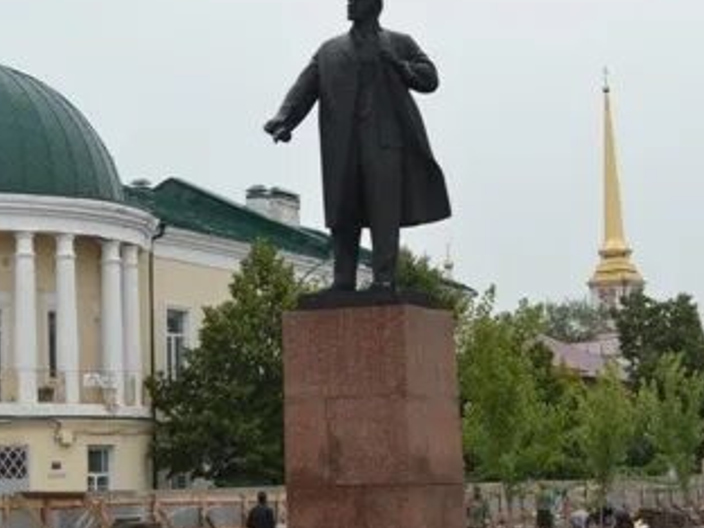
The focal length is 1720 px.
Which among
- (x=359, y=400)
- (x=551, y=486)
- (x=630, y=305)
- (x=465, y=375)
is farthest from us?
(x=630, y=305)

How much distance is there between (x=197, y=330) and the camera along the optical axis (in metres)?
50.4

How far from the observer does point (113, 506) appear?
1329 inches

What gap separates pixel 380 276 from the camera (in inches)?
597

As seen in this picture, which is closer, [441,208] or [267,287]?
[441,208]

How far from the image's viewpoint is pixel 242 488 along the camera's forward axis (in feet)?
140

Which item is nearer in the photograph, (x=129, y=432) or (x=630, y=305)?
(x=129, y=432)

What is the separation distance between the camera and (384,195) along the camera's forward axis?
50.7 ft

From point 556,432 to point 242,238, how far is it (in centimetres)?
1308

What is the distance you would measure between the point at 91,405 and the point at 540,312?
56.5 feet

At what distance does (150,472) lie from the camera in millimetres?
46793

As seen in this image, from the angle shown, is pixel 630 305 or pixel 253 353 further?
pixel 630 305

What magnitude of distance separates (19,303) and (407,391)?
30.8 meters

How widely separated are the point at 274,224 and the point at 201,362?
12338 millimetres

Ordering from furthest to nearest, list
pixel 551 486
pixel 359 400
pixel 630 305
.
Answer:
pixel 630 305 > pixel 551 486 > pixel 359 400

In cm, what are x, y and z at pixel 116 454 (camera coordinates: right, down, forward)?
(-628, 508, 4560)

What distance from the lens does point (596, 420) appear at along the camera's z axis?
4692cm

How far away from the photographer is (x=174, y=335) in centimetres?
5053

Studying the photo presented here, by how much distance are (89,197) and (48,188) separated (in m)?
1.16

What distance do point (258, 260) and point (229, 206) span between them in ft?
36.5

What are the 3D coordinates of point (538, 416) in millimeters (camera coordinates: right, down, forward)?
(4827, 3950, 44438)

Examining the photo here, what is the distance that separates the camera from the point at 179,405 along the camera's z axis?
1804 inches

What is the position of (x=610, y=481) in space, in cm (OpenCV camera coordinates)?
(735, 620, 4870)
